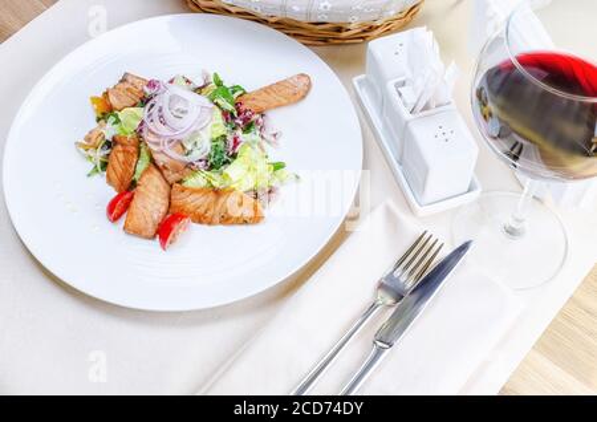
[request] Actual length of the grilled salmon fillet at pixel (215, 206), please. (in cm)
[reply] 8 centimetres
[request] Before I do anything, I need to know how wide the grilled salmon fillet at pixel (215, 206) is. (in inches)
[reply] 1 inch
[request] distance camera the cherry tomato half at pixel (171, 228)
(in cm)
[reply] 90 centimetres
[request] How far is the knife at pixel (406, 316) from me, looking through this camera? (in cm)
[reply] 85 centimetres
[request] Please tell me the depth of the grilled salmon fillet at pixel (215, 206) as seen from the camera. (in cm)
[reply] 92 centimetres
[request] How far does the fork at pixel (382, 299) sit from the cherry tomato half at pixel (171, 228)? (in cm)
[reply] 18 centimetres
